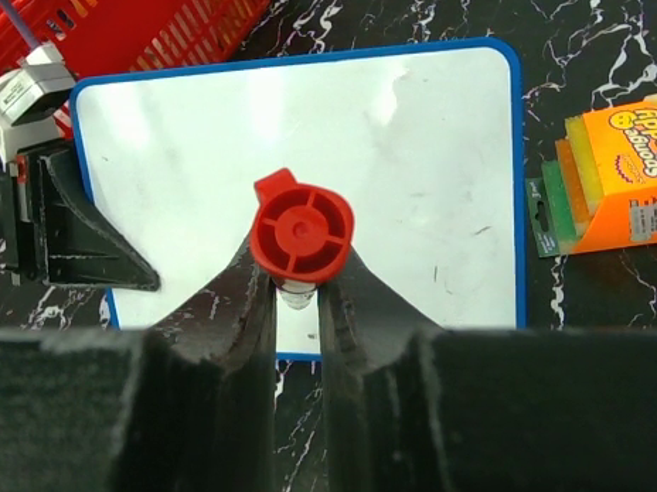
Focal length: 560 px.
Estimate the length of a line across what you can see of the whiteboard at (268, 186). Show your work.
Real size: about 29.4 cm
Opposite edges: (88, 189), (521, 182)
Apparent size = sqrt((521 - 88)^2 + (189 - 182)^2) = 433 px
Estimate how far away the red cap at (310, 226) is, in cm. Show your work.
Real size: about 1.8 cm
Opposite edges: (255, 220), (352, 232)
Apparent size = sqrt((352 - 255)^2 + (232 - 220)^2) = 98 px
Depth = focal length * real size / apparent size = 560 * 1.8 / 98 = 10.3 cm
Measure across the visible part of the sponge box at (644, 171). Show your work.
Real size: about 9.2 cm
Opposite edges: (635, 104), (654, 242)
Apparent size = sqrt((654 - 635)^2 + (242 - 104)^2) = 139 px
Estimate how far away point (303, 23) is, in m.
0.731
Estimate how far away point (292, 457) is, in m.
0.388
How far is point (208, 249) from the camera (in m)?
0.386
